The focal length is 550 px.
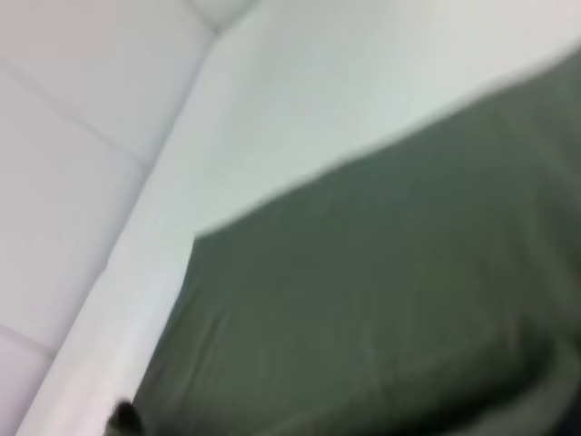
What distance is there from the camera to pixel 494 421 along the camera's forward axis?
31.4cm

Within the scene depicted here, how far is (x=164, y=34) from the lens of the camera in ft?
3.951

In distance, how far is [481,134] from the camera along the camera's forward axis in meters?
0.452

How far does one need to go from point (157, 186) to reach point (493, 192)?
0.753 metres

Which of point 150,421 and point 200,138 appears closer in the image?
point 150,421

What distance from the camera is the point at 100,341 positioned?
2.685 feet

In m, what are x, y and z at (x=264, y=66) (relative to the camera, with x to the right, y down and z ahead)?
(-0.054, -0.266, 0.954)

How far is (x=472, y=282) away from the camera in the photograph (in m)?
0.377

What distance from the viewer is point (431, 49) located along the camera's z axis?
0.580 meters

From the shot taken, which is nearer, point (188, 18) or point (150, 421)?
point (150, 421)

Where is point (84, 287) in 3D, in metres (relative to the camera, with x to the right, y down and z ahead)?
(-0.382, 0.122, 1.005)

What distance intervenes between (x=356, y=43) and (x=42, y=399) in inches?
27.76

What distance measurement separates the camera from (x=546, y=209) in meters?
0.367

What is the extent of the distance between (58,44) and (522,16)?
857mm

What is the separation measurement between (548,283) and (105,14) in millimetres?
1044

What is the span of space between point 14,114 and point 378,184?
2.426 feet

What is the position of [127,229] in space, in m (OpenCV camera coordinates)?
(-0.313, 0.017, 1.028)

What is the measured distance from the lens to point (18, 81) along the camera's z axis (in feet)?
3.224

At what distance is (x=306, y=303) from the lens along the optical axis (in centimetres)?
50.1

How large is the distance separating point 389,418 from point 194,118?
849 mm

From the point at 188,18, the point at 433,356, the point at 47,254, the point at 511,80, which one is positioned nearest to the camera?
the point at 433,356

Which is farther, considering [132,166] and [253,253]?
[132,166]

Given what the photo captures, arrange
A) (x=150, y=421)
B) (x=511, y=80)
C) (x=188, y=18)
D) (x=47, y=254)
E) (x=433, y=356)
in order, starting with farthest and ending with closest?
1. (x=188, y=18)
2. (x=47, y=254)
3. (x=150, y=421)
4. (x=511, y=80)
5. (x=433, y=356)
